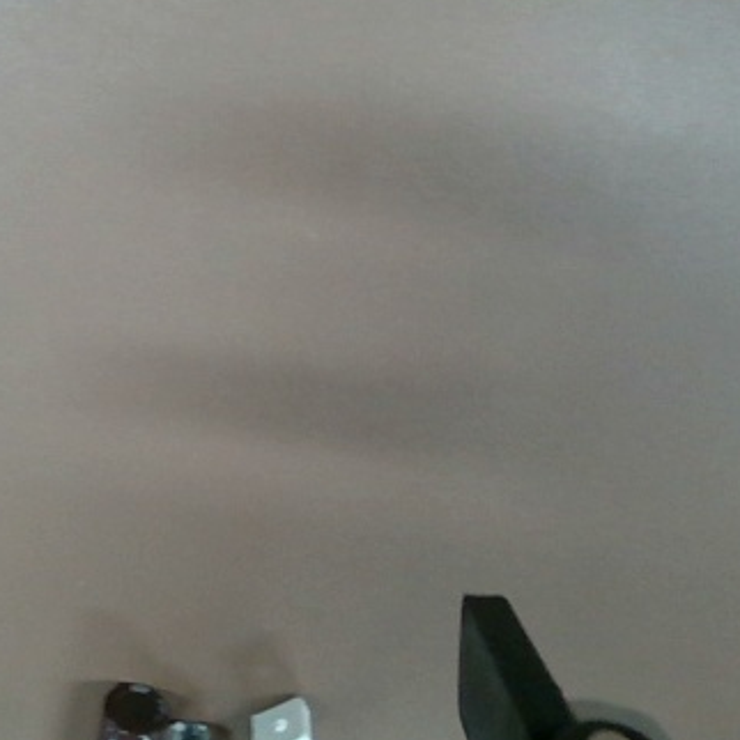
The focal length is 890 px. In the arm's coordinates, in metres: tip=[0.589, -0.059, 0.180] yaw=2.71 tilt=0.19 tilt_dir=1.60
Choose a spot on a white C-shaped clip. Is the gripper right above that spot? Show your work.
White C-shaped clip: at (283, 727)
Spot straight below the gripper: (185, 347)
Offset right in the image: about 0.035 m
Offset up in the image: about -0.170 m
Image right, in the arm's axes = (cos(yaw), sin(yaw)) = (cos(2.71), sin(2.71)) = (-0.908, 0.418)
Image up, in the arm's axes = (-sin(yaw), cos(yaw)) = (-0.418, -0.908)
Move = offset right * image right + offset up * image up = 0.035 * (-0.908, 0.418) + (-0.170) * (-0.418, -0.908) = (0.039, 0.169) m
Target = tip + move = (0.589, -0.059) + (0.039, 0.169) = (0.628, 0.110) m
Length of the move = sqrt(0.039^2 + 0.169^2) = 0.173 m
Lined up (within 0.02 m)? 0.173 >= 0.02, so no
